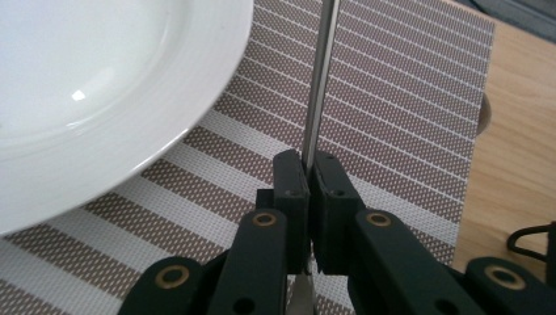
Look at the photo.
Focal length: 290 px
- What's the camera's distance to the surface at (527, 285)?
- 5.2 cm.
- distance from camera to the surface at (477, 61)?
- 17.8 cm.
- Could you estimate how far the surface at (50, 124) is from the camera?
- 12.4 cm.
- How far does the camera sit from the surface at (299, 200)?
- 7.6 cm.
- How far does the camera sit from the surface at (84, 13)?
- 14.6 cm.
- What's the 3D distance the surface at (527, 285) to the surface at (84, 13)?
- 19.9 cm.
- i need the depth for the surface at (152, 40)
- 14.1 cm.
